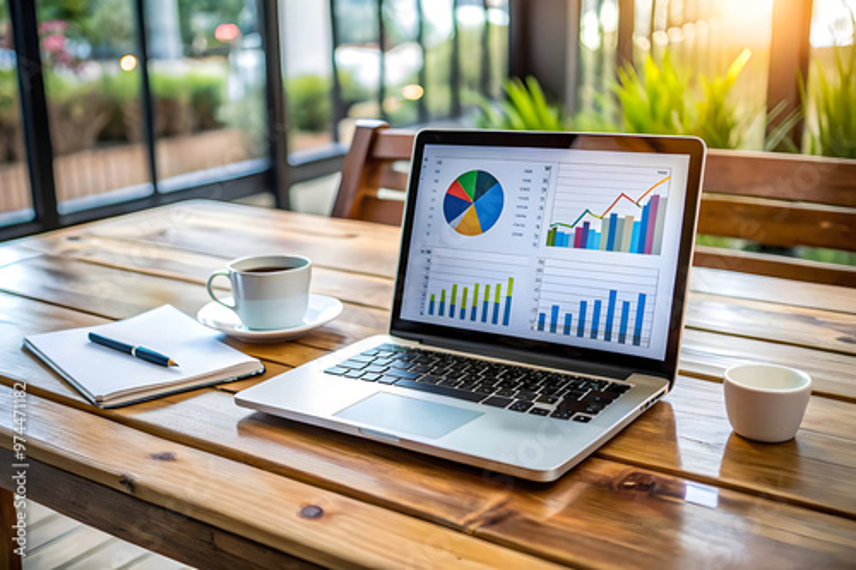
The direct distance between the white saucer at pixel 240,332 and the spiral notebook at pixel 139,374 works out to 11.7 centimeters.
The white ceramic mug at pixel 267,290 and the laptop keyboard at pixel 483,382 sit about 25.2 centimeters from each other.
The camera depth at the silver laptop is 117.0 centimeters.
